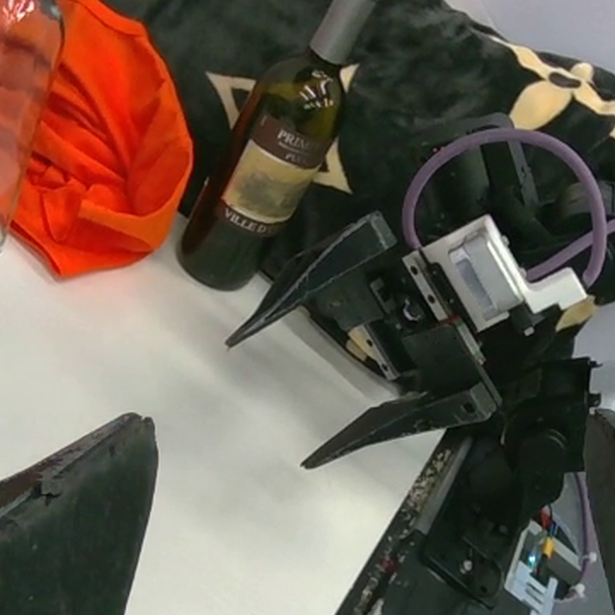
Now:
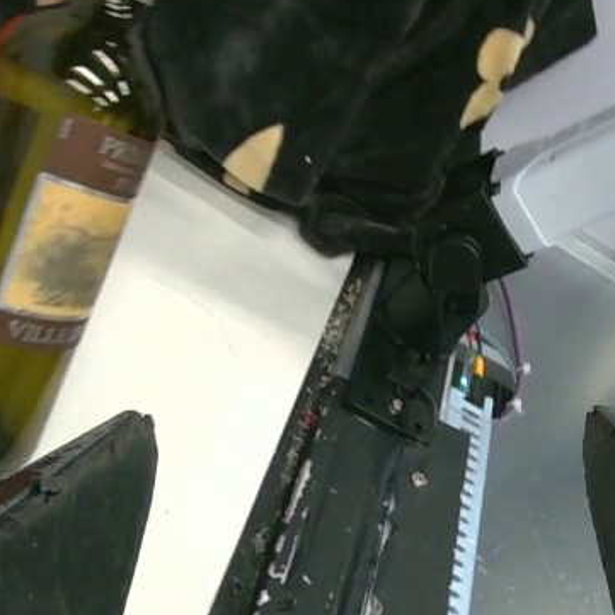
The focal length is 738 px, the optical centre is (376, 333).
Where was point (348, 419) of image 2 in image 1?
[421, 570]
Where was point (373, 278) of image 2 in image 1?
[461, 450]
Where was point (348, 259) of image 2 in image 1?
[440, 431]
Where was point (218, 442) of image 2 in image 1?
[306, 565]
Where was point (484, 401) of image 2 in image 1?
[549, 580]
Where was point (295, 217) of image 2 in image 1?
[400, 386]
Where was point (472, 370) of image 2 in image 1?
[541, 550]
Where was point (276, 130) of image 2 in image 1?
hidden
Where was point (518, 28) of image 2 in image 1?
hidden
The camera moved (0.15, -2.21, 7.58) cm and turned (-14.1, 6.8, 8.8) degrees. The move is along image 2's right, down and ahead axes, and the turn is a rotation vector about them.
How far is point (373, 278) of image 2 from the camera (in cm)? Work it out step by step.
In image 1: (461, 450)
Lens distortion: small
Without the rotation = (461, 450) rotated by (14.1, -6.8, -8.8) degrees = (375, 260)
Parallax in y = 260 - 278 = -18 px
Pixels from centre = 260 - 333 = -73 px
Depth = (focal length * move down - pixels from centre * move ahead) / parallax = (738 * (-2.21) - (-73) * 7.58) / (-18) = (-1630.98 - (-553.34)) / (-18) = -1077.64 / (-18) = 59.9 cm
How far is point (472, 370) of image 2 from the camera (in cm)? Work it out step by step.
In image 1: (541, 550)
Lens distortion: small
Without the rotation = (541, 550) rotated by (14.1, -6.8, -8.8) degrees = (462, 341)
Parallax in y = 341 - 370 = -29 px
Pixels from centre = 341 - 333 = 8 px
Depth = (focal length * move down - pixels from centre * move ahead) / parallax = (738 * (-2.21) - 8 * 7.58) / (-29) = (-1630.98 - 60.64) / (-29) = -1691.62 / (-29) = 58.3 cm
